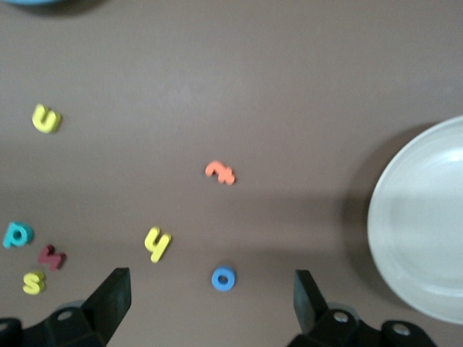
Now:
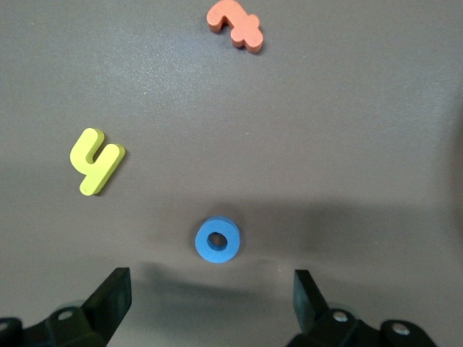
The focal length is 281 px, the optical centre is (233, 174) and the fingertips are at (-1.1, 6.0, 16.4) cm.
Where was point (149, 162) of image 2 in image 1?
[184, 241]
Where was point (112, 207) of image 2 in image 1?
[166, 267]
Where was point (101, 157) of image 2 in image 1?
[160, 242]
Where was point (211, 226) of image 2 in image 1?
[219, 272]
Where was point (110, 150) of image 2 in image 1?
[164, 238]
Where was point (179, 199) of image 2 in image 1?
[201, 259]
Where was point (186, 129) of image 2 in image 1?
[201, 221]
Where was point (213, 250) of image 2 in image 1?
[221, 284]
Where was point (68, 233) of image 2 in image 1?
[145, 282]
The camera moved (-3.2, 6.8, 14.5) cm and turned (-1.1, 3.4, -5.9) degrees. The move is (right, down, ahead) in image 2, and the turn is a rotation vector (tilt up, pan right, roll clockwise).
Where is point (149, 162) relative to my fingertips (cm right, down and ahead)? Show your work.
In image 1: (184, 241)
Lens distortion: small
Corrected for the turn = (184, 241) rotated by (1.1, -3.4, 5.9) degrees = (160, 230)
Shift in y = 230 - 162 = 68 px
Pixels from centre = 230 - 174 = 56 px
Depth = (focal length * move down - pixels from centre * move ahead) / shift = (281 * 6.8 - 56 * 14.5) / 68 = (1910.8 - 812) / 68 = 1098.8 / 68 = 16.2 cm
Right of the camera = (x - centre x) * depth / focal length = (149 - 233) * 16.2 / 281 = -4.8 cm
Down from the camera = (y - centre y) * depth / focal length = (162 - 174) * 16.2 / 281 = -0.7 cm
Offset = (right, down, depth) - fingertips = (-4.8, -0.7, 16.2) - (-1.1, 6.0, 16.4) = (-3.7, -6.7, -0.2) cm
If I closed now, would that point be between the fingertips? no
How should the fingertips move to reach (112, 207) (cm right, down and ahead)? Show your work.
In image 1: (166, 267)
Lens distortion: small
Corrected for the turn = (166, 267) rotated by (1.1, -3.4, 5.9) degrees = (139, 254)
Shift in y = 254 - 207 = 47 px
Pixels from centre = 254 - 174 = 80 px
Depth = (focal length * move down - pixels from centre * move ahead) / shift = (281 * 6.8 - 80 * 14.5) / 47 = (1910.8 - 1160) / 47 = 750.8 / 47 = 16.0 cm
Right of the camera = (x - centre x) * depth / focal length = (112 - 233) * 16.0 / 281 = -6.9 cm
Down from the camera = (y - centre y) * depth / focal length = (207 - 174) * 16.0 / 281 = 1.9 cm
Offset = (right, down, depth) - fingertips = (-6.9, 1.9, 16.0) - (-1.1, 6.0, 16.4) = (-5.8, -4.1, -0.4) cm
If I closed now, would that point be between the fingertips? no
